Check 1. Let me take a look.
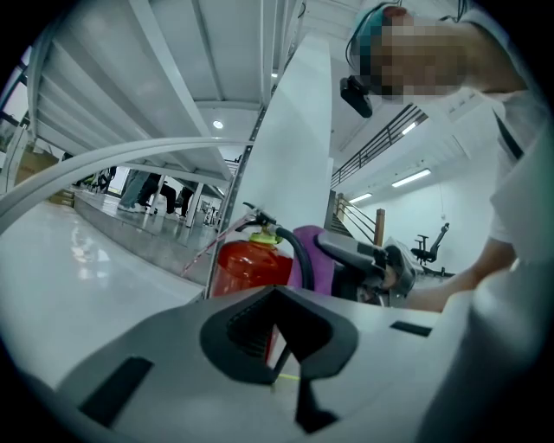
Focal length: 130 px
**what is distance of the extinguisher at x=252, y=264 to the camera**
15 cm

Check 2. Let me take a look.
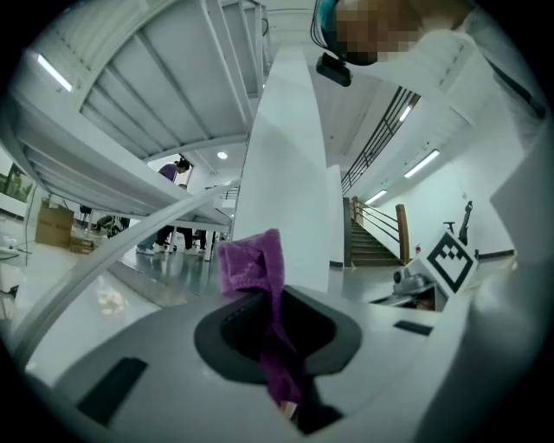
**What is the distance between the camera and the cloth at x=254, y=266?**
10 cm

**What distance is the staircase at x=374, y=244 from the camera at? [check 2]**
263 cm

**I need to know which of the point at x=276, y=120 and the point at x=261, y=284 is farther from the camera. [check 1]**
The point at x=276, y=120

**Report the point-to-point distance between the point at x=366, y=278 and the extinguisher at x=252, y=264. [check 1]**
14 cm

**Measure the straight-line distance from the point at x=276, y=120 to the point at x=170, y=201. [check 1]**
239 cm

